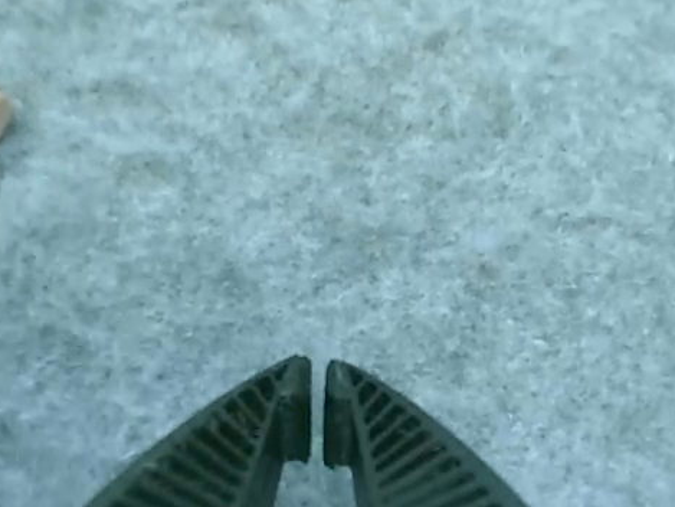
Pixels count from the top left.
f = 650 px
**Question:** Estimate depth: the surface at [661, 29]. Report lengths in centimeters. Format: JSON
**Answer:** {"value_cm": 16.3}

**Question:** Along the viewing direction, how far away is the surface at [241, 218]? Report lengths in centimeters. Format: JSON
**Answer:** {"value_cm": 14.0}

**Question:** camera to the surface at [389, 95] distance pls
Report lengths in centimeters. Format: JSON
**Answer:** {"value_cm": 15.0}

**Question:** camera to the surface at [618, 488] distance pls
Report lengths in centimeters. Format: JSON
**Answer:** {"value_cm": 14.1}

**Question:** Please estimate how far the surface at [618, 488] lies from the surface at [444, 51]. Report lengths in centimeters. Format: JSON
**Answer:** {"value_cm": 10.7}

